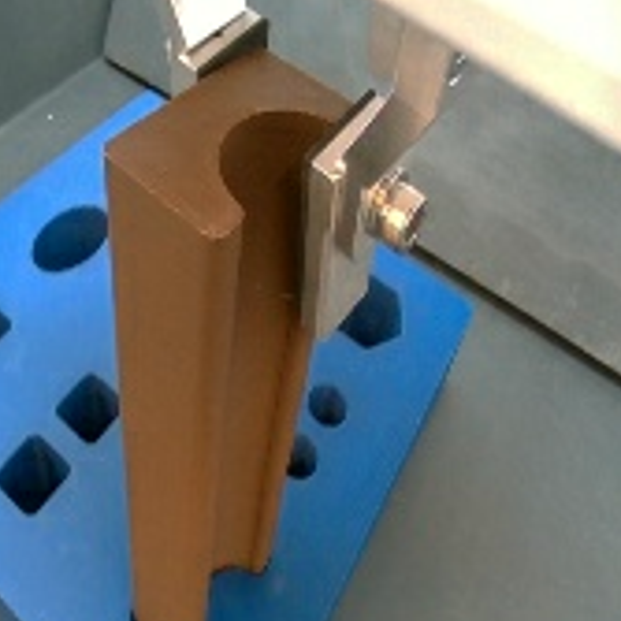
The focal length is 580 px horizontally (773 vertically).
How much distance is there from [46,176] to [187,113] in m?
0.232

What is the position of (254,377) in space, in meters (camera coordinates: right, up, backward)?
(-0.016, -0.014, -0.159)

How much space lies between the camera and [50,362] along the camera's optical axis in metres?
0.249

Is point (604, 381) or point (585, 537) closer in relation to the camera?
point (585, 537)

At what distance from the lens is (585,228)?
15.10 inches

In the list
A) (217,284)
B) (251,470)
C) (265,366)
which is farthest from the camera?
(251,470)

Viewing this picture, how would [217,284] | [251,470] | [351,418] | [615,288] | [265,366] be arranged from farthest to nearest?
1. [615,288]
2. [351,418]
3. [251,470]
4. [265,366]
5. [217,284]

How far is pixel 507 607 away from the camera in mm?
283

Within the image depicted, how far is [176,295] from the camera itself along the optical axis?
112 millimetres

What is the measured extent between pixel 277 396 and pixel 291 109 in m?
0.069

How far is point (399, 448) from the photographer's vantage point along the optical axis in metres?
0.261

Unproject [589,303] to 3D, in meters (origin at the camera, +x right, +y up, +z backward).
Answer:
(0.173, 0.003, -0.383)

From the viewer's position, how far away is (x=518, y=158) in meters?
0.394

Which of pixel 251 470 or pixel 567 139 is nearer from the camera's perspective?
pixel 251 470

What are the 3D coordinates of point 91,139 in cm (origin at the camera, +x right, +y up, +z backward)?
(-13.1, 7.7, -34.1)

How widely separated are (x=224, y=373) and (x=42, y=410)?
0.149m

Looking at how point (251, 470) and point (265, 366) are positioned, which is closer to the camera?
point (265, 366)

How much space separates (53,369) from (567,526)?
10.52 inches

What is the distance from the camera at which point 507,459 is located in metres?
0.333

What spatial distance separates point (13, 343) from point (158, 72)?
263mm

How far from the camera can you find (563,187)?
1.270 ft

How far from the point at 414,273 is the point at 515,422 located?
92mm

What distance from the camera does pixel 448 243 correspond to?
0.406 meters
